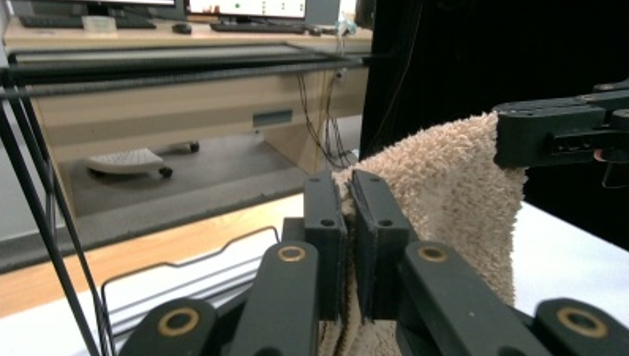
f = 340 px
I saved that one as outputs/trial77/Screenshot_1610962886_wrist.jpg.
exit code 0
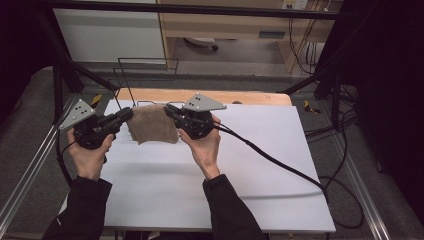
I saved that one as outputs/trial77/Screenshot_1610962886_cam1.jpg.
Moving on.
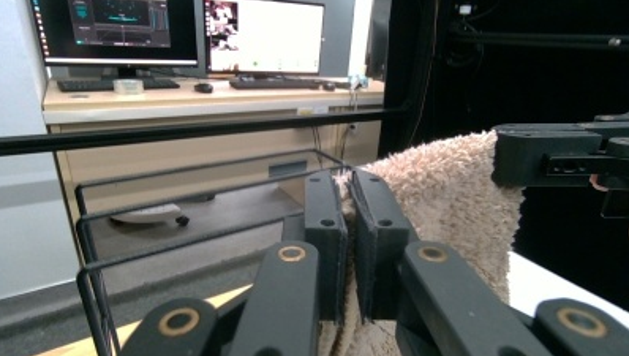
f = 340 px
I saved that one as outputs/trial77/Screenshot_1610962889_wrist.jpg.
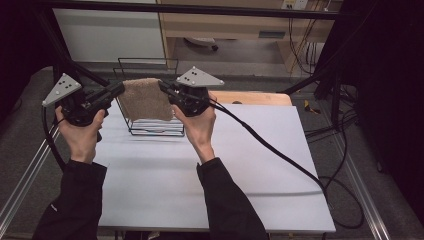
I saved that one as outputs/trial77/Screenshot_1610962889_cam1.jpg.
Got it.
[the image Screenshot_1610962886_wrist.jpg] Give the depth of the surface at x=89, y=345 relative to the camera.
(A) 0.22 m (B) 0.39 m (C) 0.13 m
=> A
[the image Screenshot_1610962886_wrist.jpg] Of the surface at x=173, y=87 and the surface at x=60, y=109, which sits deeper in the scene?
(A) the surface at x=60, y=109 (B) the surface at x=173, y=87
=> B
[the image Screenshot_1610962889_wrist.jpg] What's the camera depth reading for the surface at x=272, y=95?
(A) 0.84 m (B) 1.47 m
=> B
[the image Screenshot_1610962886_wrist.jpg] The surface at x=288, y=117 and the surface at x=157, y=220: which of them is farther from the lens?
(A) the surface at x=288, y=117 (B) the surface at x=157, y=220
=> A
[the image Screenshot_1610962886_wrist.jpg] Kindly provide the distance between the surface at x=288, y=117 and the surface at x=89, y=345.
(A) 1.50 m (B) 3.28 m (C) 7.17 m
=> A
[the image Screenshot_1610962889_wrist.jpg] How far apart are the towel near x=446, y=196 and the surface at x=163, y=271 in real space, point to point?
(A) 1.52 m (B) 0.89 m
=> A
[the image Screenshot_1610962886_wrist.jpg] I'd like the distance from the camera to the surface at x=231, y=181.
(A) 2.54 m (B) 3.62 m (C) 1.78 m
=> C
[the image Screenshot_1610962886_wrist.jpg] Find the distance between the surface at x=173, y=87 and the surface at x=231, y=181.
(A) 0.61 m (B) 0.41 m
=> A
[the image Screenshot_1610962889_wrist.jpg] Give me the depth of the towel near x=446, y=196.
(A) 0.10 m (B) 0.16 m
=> B
